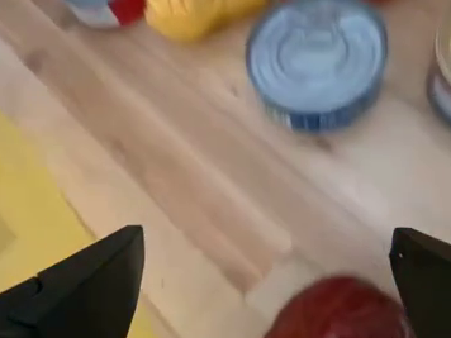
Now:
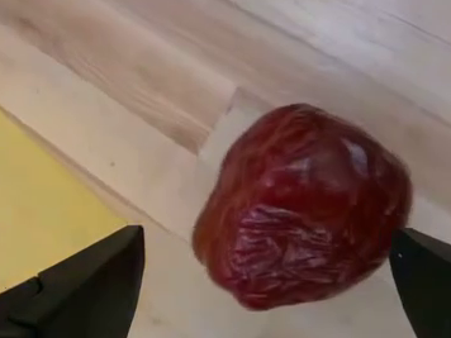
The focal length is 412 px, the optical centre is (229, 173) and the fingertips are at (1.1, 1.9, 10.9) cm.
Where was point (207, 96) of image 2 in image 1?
[265, 248]
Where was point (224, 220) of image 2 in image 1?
out of view
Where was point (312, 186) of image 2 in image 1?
out of view
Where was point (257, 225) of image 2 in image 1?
out of view
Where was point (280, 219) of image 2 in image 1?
out of view
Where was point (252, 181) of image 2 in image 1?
out of view
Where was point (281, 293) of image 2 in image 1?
out of view
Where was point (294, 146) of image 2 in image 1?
[354, 314]
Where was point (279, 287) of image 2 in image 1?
out of view
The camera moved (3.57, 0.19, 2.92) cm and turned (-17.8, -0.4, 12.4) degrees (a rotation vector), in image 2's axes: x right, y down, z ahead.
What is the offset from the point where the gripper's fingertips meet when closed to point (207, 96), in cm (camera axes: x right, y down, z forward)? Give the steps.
Match in image 1: (265, 248)
Lens distortion: small
With the camera's turn undone = (265, 248) rotated by (17.8, 0.4, -12.4) degrees = (269, 110)
Disparity in x = 269 − 207 = 62 px
Pixels from centre = 269 − 229 = 40 px
Depth = (focal length × move right − pixels from centre × move ahead) / disparity = (412 × 3.57 − 40 × 2.92) / 62 = (1470.84 − 116.8) / 62 = 1354.04 / 62 = 21.8 cm
Right of the camera = (x − centre x) × depth / focal length = (207 − 229) × 21.8 / 412 = -1.2 cm
Down from the camera = (y − centre y) × depth / focal length = (96 − 173) × 21.8 / 412 = -4.1 cm
From the fingertips = (right, down, depth) − fingertips = (-1.2, -4.1, 21.8) − (1.1, 1.9, 10.9) = (-2.3, -6.0, 10.9) cm
Between the fingers? no
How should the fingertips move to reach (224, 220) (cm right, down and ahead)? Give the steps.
Match in image 1: out of view, so can't triangulate
Depth ≈ 16.3 cm
Right of the camera = (x − centre x) × depth / focal length = (224 − 229) × 16.3 / 412 = -0.2 cm
Down from the camera = (y − centre y) × depth / focal length = (220 − 173) × 16.3 / 412 = 1.9 cm
From the fingertips = (right, down, depth) − fingertips = (-0.2, 1.9, 16.3) − (1.1, 1.9, 10.9) = (-1.3, 0.0, 5.4) cm
Between the fingers? no
